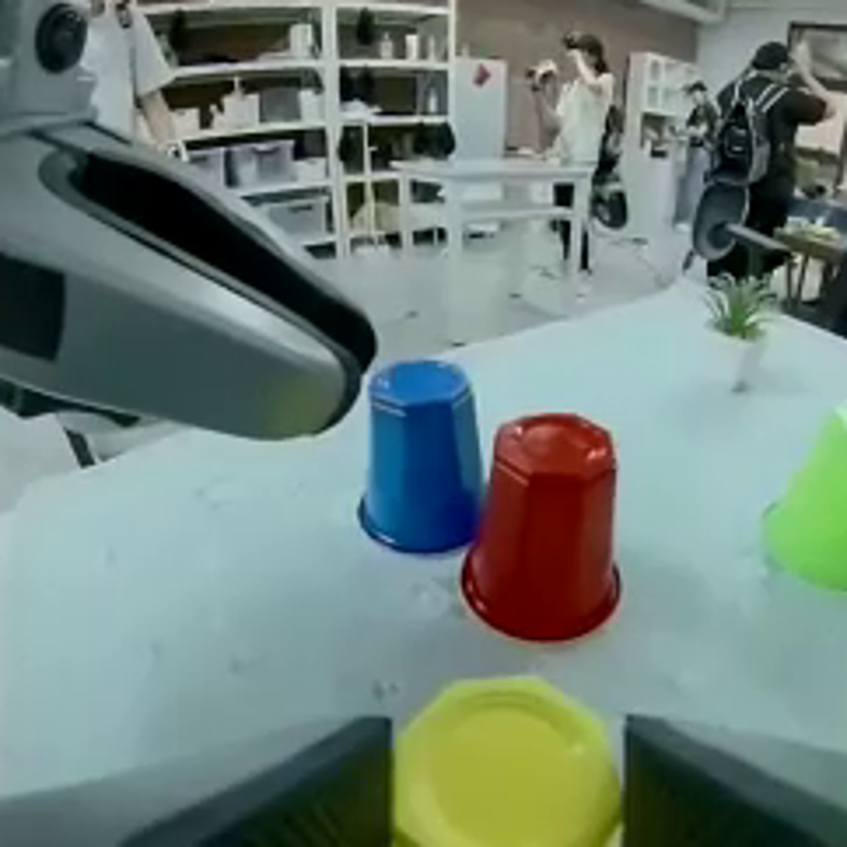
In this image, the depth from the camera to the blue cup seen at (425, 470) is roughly 9.2 in.
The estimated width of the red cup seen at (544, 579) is 2.0 in.
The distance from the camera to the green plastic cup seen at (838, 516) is 8.9 in.
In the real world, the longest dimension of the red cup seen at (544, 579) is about 3.6 in.
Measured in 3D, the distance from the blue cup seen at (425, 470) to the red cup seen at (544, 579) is 2.9 in.
